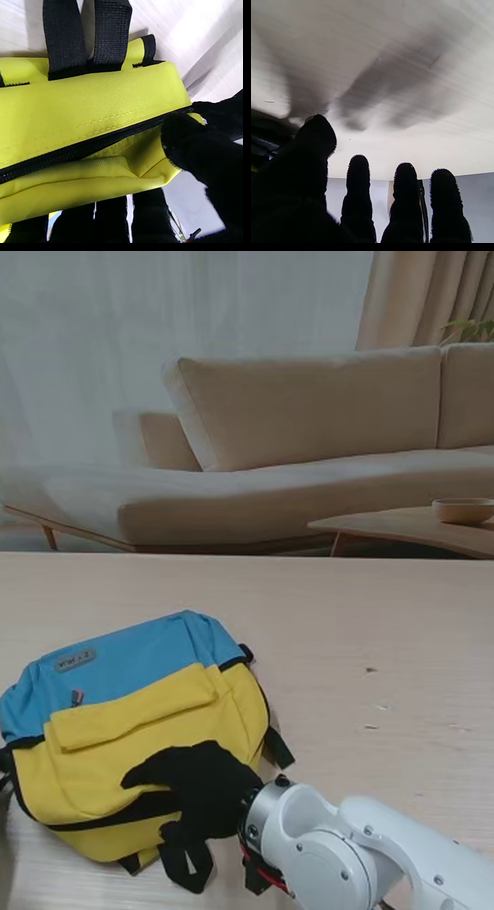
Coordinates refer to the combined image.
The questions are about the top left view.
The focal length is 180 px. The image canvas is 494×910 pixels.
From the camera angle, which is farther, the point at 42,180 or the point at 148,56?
the point at 148,56

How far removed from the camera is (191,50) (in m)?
0.230

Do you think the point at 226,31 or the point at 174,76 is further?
the point at 226,31

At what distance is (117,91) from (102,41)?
0.033m

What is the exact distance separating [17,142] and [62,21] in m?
0.070

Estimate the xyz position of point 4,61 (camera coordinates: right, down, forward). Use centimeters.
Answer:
(-6.5, -3.4, 10.2)

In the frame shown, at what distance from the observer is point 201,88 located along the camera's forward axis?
38.8 centimetres

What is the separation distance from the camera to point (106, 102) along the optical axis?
12.3 centimetres

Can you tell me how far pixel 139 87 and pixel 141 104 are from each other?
0.046ft

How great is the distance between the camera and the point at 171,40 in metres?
0.189

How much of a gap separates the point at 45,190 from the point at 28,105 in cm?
4.8

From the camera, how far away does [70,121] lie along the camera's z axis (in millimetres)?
111

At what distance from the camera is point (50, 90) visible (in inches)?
4.32

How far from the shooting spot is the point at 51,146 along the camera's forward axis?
4.10 inches

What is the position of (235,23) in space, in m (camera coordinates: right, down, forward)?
(0.147, -0.127, 0.238)

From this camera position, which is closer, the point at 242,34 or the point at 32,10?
the point at 32,10

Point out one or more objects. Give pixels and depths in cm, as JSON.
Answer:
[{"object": "zipper", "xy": [45, 160], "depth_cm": 10.1}]

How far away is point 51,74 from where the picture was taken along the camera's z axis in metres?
0.113
